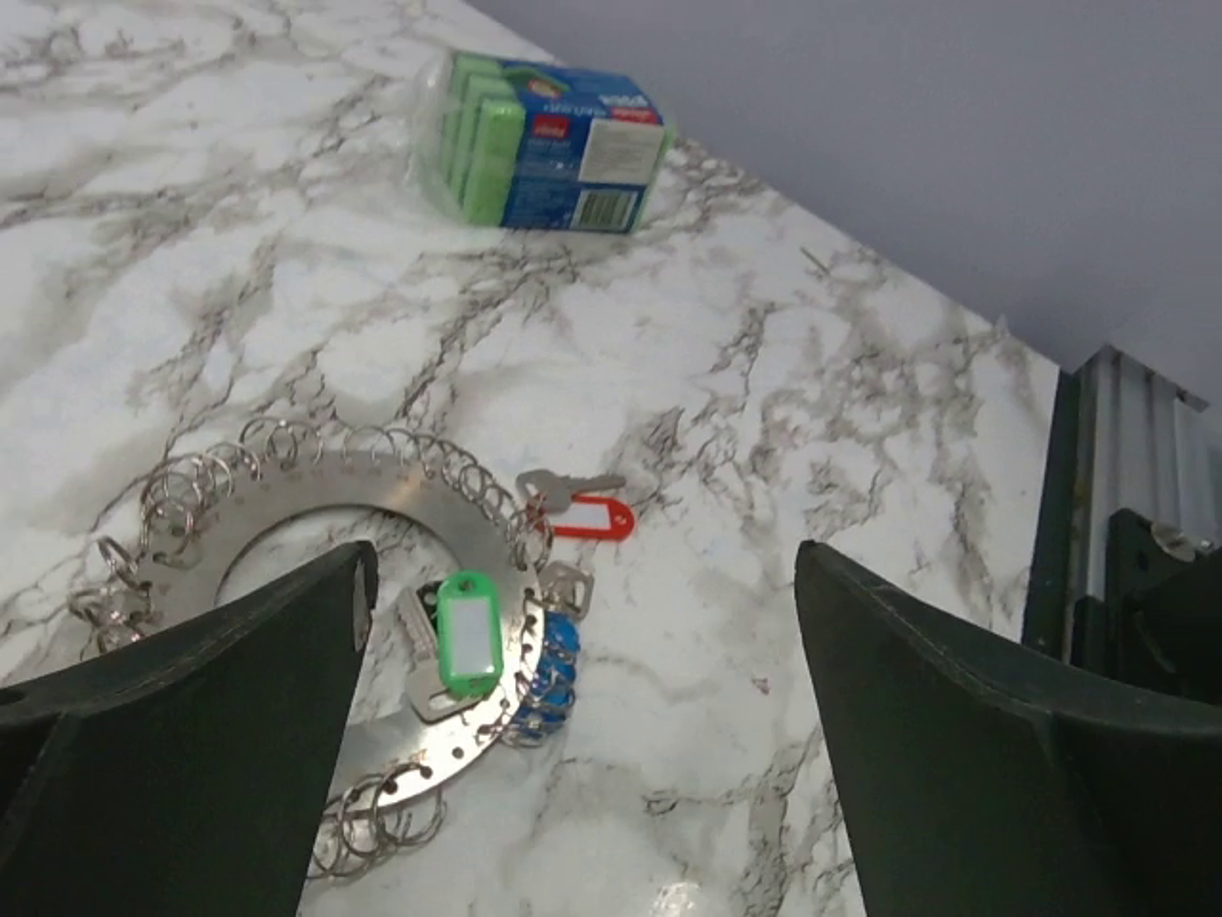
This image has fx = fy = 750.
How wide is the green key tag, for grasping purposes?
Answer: About 2.3 centimetres
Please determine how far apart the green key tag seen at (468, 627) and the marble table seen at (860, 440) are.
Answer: About 26.6 centimetres
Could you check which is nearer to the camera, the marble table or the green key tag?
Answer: The green key tag
